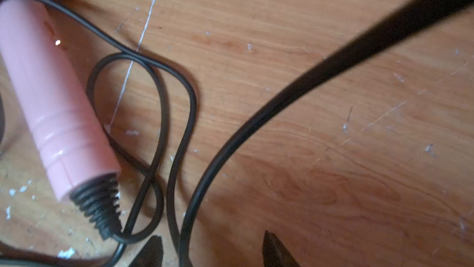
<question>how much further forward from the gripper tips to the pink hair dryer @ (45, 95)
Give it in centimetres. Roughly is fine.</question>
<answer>Around 5 centimetres forward.</answer>
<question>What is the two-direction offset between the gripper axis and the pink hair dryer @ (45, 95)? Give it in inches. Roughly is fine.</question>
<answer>It's 4 inches left and 2 inches up in the gripper's frame.</answer>
